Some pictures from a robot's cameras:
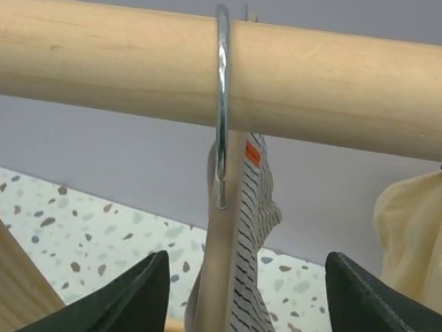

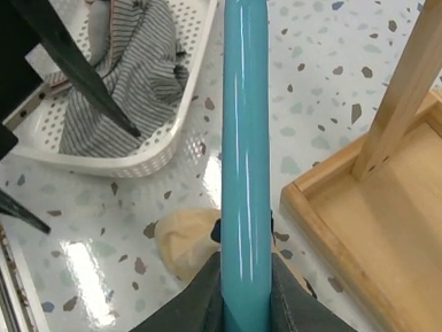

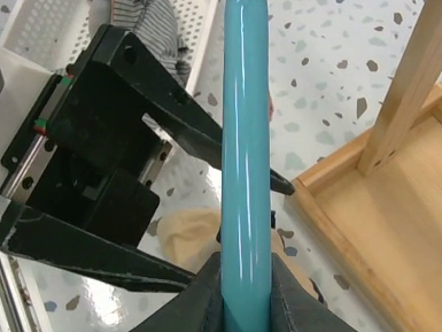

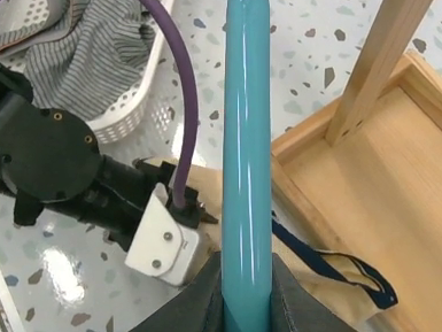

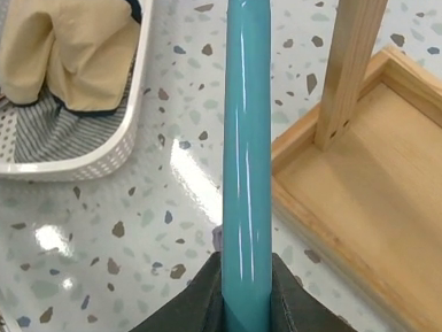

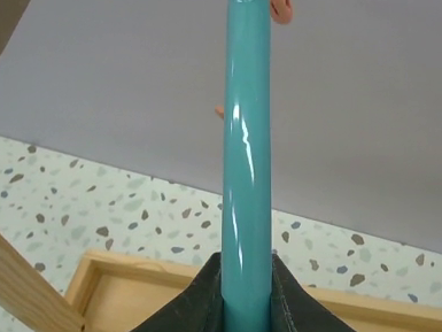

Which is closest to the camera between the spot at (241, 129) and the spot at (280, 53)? From the camera's viewpoint, the closer of the spot at (241, 129) and the spot at (280, 53) is the spot at (241, 129).
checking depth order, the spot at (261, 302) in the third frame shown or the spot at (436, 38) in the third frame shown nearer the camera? Of the spot at (261, 302) in the third frame shown and the spot at (436, 38) in the third frame shown, the camera is closer to the spot at (261, 302) in the third frame shown.
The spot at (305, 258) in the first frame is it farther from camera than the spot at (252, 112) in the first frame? Yes.
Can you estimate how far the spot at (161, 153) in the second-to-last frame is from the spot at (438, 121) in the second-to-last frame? The spot at (438, 121) in the second-to-last frame and the spot at (161, 153) in the second-to-last frame sit about 13.2 in from each other.
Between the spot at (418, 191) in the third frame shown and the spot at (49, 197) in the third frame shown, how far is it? Between the spot at (49, 197) in the third frame shown and the spot at (418, 191) in the third frame shown, the distance is 16.8 in.
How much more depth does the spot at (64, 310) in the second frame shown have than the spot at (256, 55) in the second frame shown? The distance from the camera to the spot at (64, 310) in the second frame shown exceeds that to the spot at (256, 55) in the second frame shown by 14.9 in.
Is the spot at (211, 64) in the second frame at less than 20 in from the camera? No.
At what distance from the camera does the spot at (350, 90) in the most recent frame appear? Looking through the camera, the spot at (350, 90) in the most recent frame is about 19.2 in away.
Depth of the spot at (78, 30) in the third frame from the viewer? The range from the camera to the spot at (78, 30) in the third frame is 26.2 in.
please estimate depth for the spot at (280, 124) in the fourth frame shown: The scene depth at the spot at (280, 124) in the fourth frame shown is 21.8 in.
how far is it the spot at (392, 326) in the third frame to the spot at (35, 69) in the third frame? The 3D distance between the spot at (392, 326) in the third frame and the spot at (35, 69) in the third frame comes to 15.1 in.
